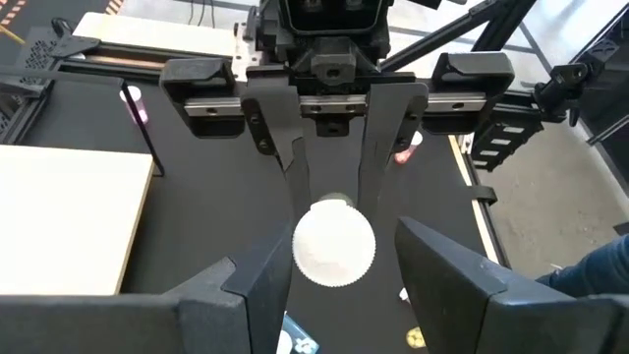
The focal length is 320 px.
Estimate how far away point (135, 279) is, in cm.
39.2
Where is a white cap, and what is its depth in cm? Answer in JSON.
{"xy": [334, 244], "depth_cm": 9.7}
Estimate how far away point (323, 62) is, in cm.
16.1
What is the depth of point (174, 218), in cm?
44.3
